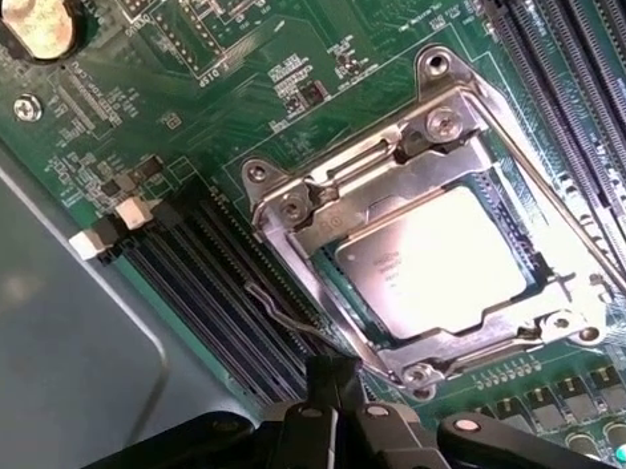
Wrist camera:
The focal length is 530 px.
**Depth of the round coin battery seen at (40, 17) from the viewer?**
about 12.9 cm

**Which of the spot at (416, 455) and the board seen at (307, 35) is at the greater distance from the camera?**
the board seen at (307, 35)

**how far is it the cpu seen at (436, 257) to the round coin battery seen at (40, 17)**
about 12.3 cm

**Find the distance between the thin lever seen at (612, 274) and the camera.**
about 14.7 cm

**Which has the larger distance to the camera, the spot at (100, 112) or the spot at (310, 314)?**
the spot at (310, 314)

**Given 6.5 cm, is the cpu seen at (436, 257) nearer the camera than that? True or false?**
false

